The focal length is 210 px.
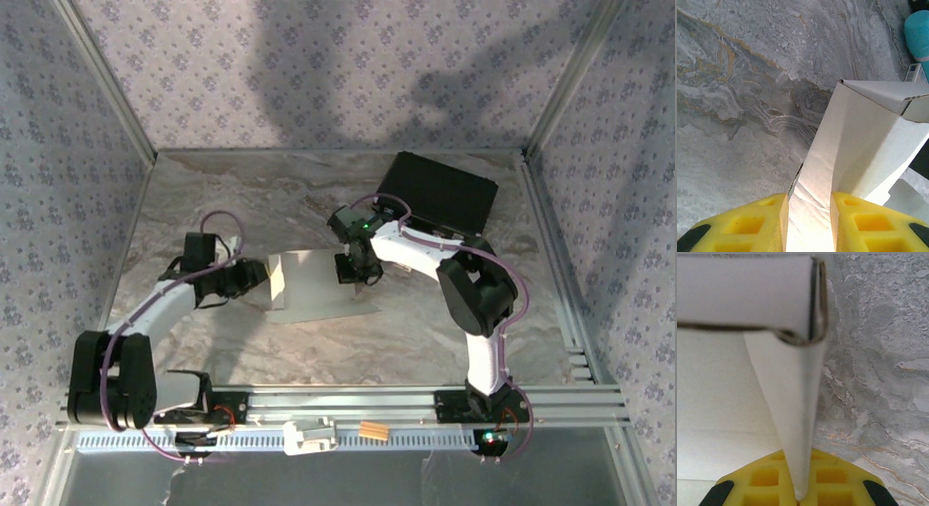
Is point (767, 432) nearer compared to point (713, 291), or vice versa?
point (713, 291)

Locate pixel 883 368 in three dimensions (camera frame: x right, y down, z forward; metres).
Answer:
(0.039, -0.005, 0.101)

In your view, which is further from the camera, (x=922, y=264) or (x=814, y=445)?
(x=814, y=445)

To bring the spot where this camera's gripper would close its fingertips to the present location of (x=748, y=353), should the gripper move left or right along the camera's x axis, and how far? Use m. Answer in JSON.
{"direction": "left", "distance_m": 0.025}

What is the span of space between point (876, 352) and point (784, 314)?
4.7 cm

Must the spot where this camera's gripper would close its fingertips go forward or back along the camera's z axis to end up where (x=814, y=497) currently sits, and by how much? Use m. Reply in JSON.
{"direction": "back", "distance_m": 0.037}

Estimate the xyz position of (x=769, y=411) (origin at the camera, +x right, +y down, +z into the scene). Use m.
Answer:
(-0.018, 0.017, 0.109)

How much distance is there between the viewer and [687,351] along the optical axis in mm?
100

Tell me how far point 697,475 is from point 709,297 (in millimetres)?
110

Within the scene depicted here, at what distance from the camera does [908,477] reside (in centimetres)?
11.7

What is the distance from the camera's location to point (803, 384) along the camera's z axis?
91 mm

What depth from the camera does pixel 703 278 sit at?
9.1cm

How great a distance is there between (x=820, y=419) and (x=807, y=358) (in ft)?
0.126

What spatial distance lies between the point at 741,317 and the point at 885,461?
10.7 cm

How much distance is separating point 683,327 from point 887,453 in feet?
0.407

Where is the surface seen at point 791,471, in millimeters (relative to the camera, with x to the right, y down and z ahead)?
(-4, 31, 69)

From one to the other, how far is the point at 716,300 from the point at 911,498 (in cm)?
15.0

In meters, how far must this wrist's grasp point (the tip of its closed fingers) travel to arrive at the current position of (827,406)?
0.031

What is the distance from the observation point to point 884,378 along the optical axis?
0.102m

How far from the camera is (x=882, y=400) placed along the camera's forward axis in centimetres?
10.5

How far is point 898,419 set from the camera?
10.7cm

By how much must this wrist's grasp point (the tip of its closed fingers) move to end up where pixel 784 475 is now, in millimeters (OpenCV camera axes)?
(-4, -4, -25)

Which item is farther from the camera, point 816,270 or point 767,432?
point 767,432

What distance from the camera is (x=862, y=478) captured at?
6.5cm

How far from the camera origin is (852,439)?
0.114 metres
